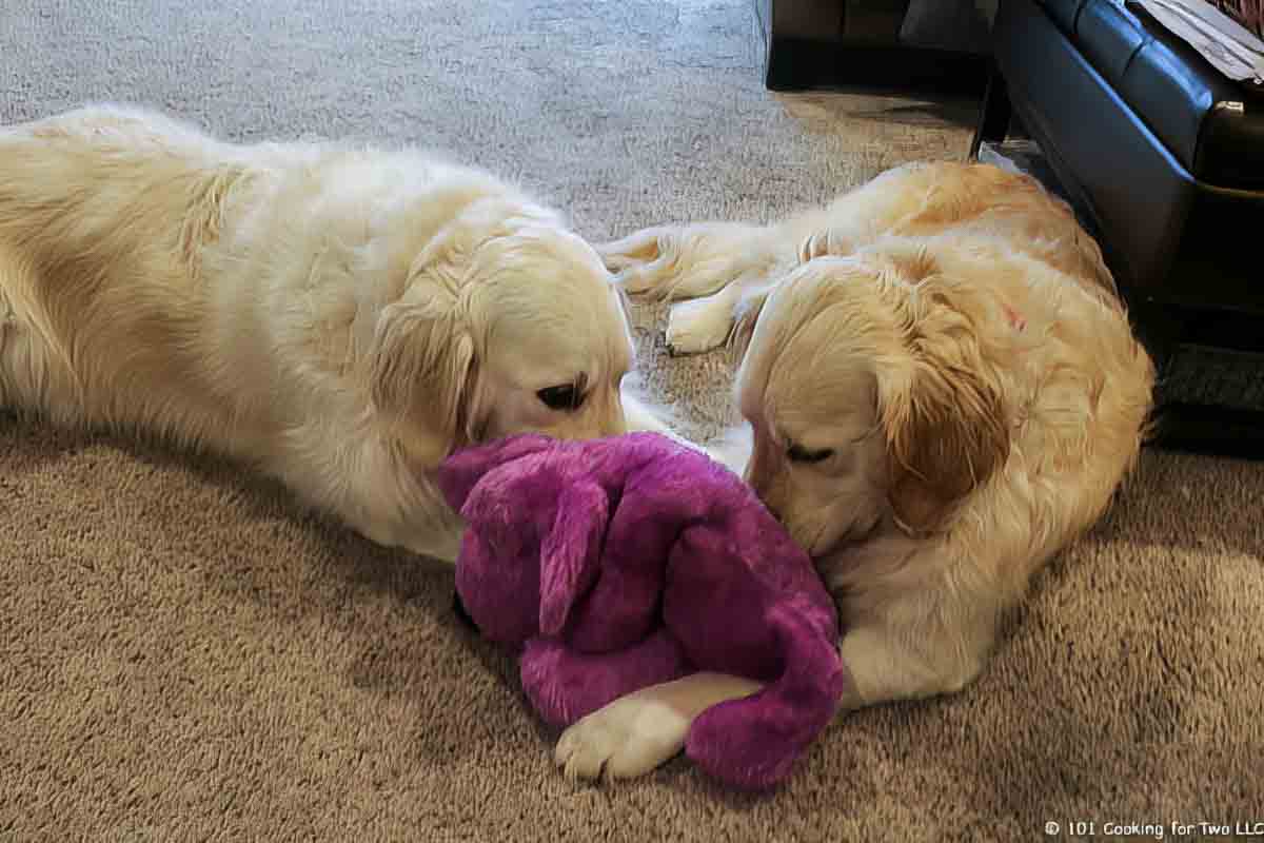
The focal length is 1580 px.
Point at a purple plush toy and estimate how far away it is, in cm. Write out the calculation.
Pixel: (646, 589)
Opposite edges: (445, 464), (832, 707)
Size in pixels = √((832 - 445)² + (707 - 464)²) = 457 px
Physical size ≈ 31.0 cm
Distance from the camera = focal length × physical size / size in pixels = 1580 × 31.0 / 457 = 107.2 cm
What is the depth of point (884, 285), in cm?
107.6
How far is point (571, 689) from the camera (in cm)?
108.7
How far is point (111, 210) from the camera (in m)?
1.337
